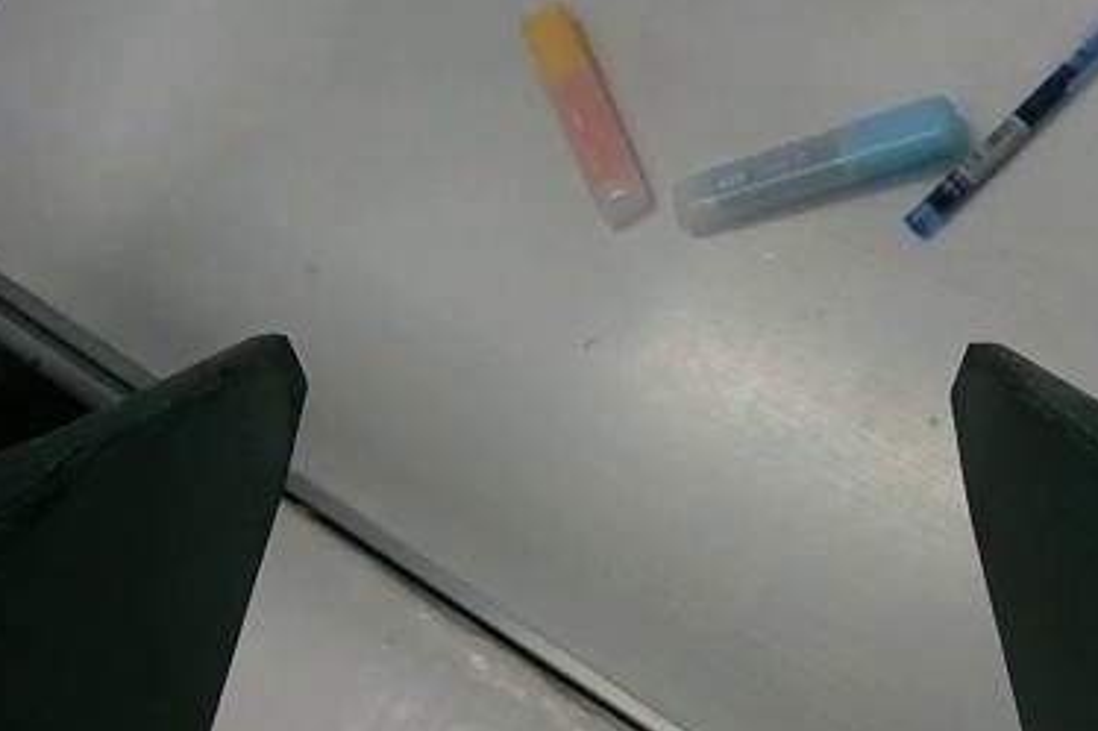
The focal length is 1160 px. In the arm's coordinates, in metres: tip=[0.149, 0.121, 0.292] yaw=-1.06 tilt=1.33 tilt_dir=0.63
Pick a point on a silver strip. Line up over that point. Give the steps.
Silver strip: at (547, 656)
Spot straight below the gripper: (1001, 601)
Error right in the picture ≈ -0.168 m
Error up in the picture ≈ -0.014 m
Picture right, in the arm's axes = (cos(yaw), sin(yaw)) = (cos(-1.06), sin(-1.06)) = (0.489, -0.872)
Picture up, in the arm's axes = (-sin(yaw), cos(yaw)) = (0.872, 0.489)
Move = error right · picture right + error up · picture up = -0.168 · (0.489, -0.872) + (-0.014) · (0.872, 0.489) = (-0.094, 0.140) m
Target = tip + move = (0.149, 0.121) + (-0.094, 0.140) = (0.055, 0.261) m
Distance to move = √((-0.094)² + 0.140²) = 0.169 m
Lined up before moving (within 0.02 m)? 0.169 ≥ 0.02, so no
